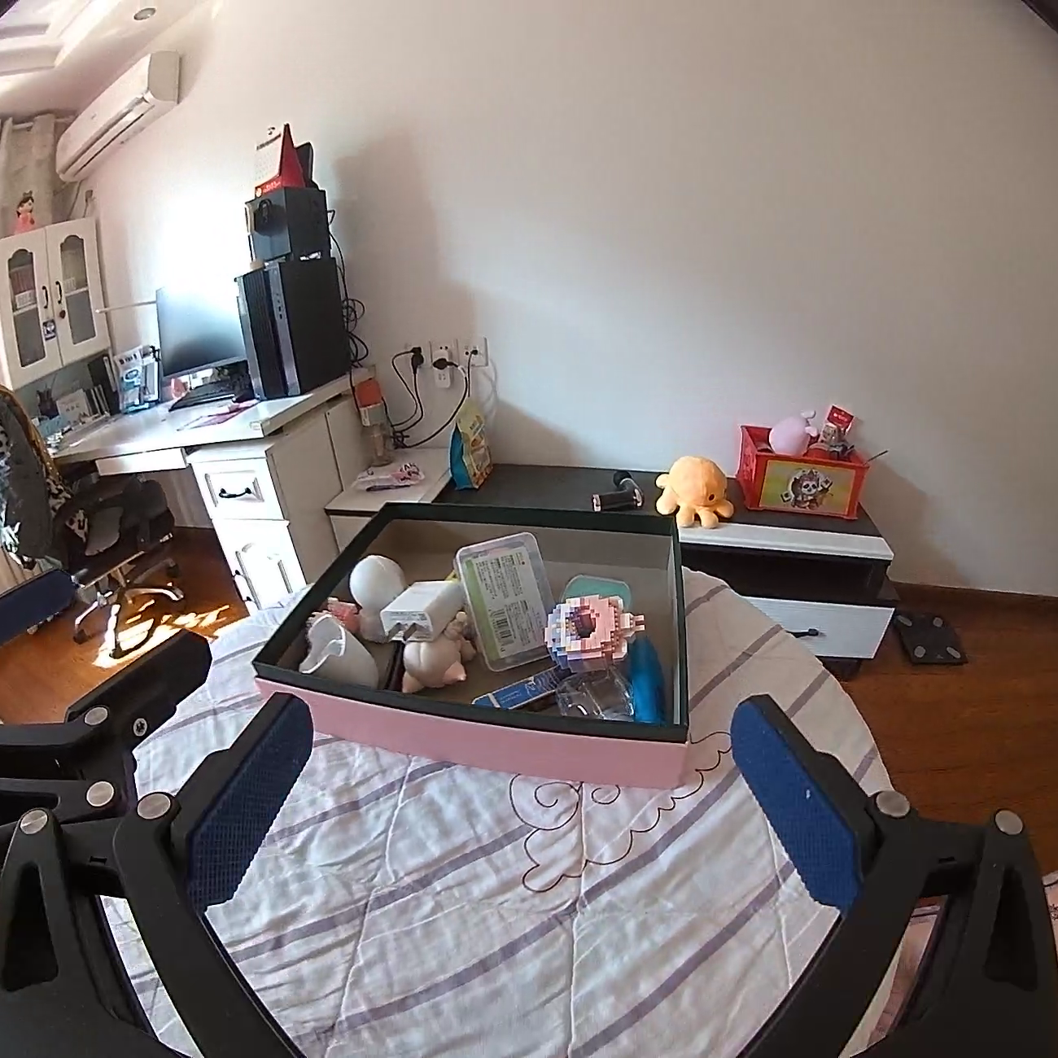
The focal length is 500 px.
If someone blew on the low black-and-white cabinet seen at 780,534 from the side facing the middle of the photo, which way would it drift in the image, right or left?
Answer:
right
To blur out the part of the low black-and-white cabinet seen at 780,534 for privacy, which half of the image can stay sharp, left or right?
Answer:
left
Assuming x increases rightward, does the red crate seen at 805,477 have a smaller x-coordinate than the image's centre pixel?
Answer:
no
